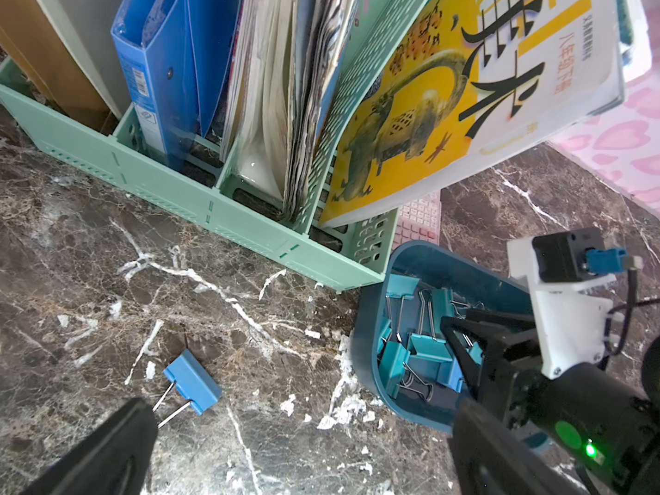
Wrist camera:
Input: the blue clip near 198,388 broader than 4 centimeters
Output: No
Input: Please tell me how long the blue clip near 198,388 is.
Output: From one end to the other, the blue clip near 198,388 is roughly 5.0 centimeters.
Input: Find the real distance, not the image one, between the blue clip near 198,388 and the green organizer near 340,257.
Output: The segment joining the blue clip near 198,388 and the green organizer near 340,257 has a length of 16.4 centimeters.
